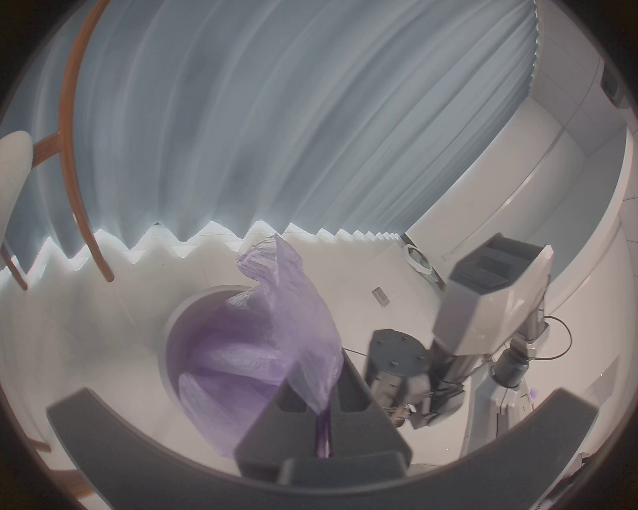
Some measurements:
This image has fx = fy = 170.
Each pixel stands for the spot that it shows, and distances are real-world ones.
Prompt: Quick check: how far is the point at (253,211) from the point at (328,219)? Tell me briefly.
Response: Roughly 19.8 in in a straight line.

Prompt: How far back from the lens is the point at (328,219)? Answer in a sentence.
Response: It's roughly 38.1 in from the lens.

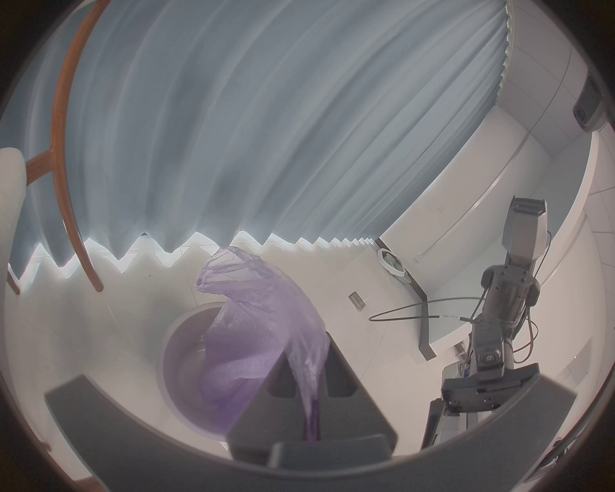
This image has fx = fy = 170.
Prompt: Quick check: how far is the point at (401,233) from the point at (435,120)? Tell me briefly.
Response: Roughly 59.9 in in a straight line.

Prompt: How far back from the lens is the point at (413,341)? Answer in a sentence.
Response: It's roughly 40.7 in from the lens.

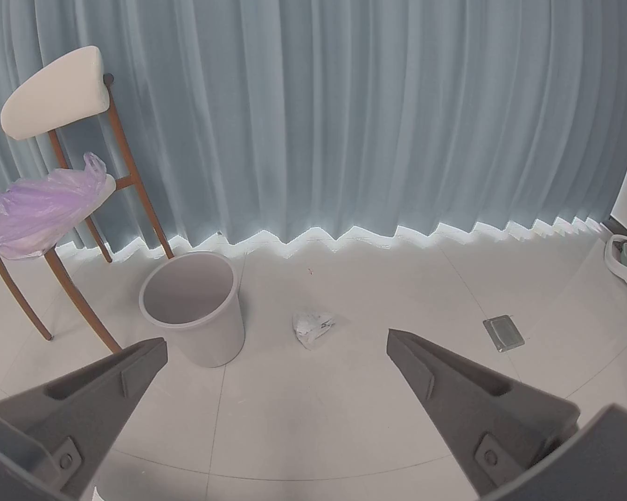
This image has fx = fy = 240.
Prompt: Quick check: how far is the point at (212,84) from the point at (412,281)? Tell me briefly.
Response: Roughly 35.6 in in a straight line.

Prompt: How far back from the lens is the point at (365,416)? Answer in a sentence.
Response: It's roughly 19.8 in from the lens.

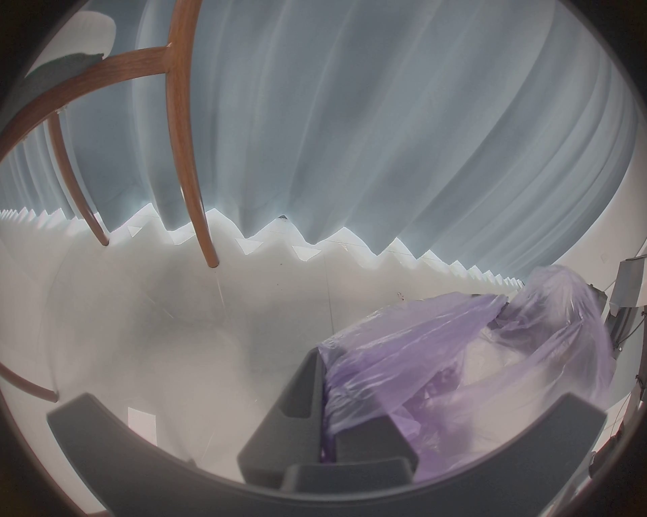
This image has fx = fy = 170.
Prompt: Quick check: how far is the point at (411,253) from the point at (335,297)? Tell me briefly.
Response: Roughly 14.9 in in a straight line.

Prompt: How far back from the lens is the point at (326,324)? Answer in a sentence.
Response: It's roughly 15.6 in from the lens.

